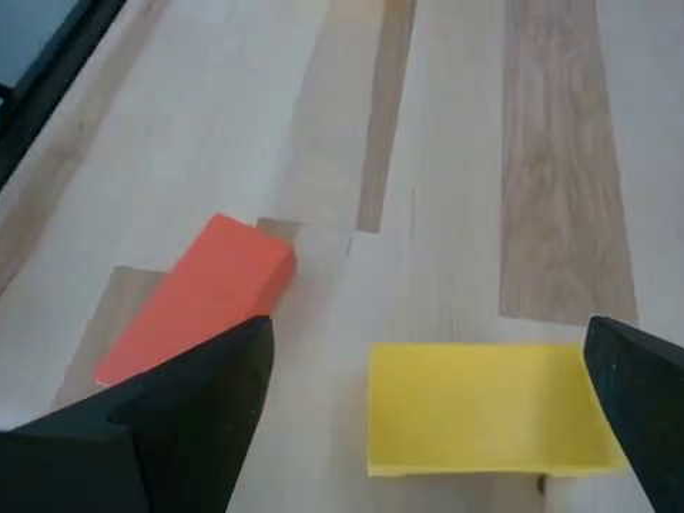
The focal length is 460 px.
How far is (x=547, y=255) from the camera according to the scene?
0.510 ft

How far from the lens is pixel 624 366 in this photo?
85mm

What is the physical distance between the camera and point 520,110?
0.189 m

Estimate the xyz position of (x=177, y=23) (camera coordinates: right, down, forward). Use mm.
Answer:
(-78, -111, 228)

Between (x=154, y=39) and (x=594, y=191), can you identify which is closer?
(x=594, y=191)

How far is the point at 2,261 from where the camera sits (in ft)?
0.555

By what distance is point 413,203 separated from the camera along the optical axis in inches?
6.68

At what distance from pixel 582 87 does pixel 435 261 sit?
0.366 ft

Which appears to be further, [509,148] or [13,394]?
[509,148]

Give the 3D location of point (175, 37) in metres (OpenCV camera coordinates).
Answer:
(-0.076, -0.102, 0.223)

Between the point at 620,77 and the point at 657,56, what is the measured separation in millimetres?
26

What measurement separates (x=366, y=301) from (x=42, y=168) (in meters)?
0.137

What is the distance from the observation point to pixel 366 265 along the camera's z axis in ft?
0.520

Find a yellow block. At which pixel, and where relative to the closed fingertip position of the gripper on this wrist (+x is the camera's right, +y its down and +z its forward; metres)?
(483, 408), offset (0.012, 0.017, -0.002)

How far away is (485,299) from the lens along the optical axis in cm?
15.0

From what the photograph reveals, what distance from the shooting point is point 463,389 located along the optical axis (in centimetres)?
10.8

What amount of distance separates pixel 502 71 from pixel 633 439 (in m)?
0.167

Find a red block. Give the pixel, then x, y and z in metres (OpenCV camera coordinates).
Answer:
[198, 304], at (-0.041, 0.014, 0.138)

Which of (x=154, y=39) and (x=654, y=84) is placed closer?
(x=654, y=84)
